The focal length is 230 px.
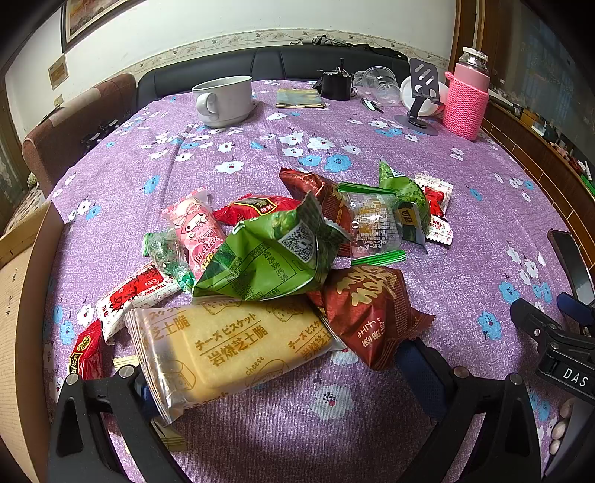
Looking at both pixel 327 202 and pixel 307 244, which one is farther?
pixel 327 202

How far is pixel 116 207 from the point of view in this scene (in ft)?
0.57

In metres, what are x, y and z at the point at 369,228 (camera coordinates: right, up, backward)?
(0.042, 0.015, -0.122)

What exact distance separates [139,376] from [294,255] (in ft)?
0.26

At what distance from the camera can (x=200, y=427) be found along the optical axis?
0.265 feet

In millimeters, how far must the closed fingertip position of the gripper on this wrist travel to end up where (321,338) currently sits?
39

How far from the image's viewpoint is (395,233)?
12.4cm

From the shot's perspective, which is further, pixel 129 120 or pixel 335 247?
pixel 129 120

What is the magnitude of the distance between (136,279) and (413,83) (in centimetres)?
42.9

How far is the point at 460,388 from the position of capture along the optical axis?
5.4 centimetres

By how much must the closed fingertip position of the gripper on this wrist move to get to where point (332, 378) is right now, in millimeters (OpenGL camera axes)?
(19, -25, 32)

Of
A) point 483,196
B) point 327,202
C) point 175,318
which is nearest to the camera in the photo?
point 175,318

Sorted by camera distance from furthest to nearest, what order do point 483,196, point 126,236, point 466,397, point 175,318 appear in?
point 483,196 → point 126,236 → point 175,318 → point 466,397

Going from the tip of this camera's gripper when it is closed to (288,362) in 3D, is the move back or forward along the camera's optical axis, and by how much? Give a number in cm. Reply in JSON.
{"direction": "back", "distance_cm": 4.7}

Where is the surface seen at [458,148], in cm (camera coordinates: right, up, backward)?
(26.4, 17.3, -26.3)

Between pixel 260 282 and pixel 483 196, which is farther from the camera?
pixel 483 196

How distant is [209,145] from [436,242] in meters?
0.25

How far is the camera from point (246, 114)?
27.2 cm

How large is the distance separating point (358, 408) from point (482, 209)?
225 mm

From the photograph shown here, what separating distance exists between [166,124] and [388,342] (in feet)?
1.44

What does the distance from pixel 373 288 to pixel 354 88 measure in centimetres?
48.0

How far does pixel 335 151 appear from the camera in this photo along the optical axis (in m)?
0.20

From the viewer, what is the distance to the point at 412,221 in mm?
129

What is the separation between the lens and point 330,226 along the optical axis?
89 millimetres

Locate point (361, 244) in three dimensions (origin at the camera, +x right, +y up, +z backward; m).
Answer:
(0.038, 0.006, -0.126)

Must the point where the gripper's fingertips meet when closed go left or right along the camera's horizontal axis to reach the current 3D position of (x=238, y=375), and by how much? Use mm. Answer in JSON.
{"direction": "left", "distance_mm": 20}

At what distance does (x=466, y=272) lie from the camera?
0.433ft
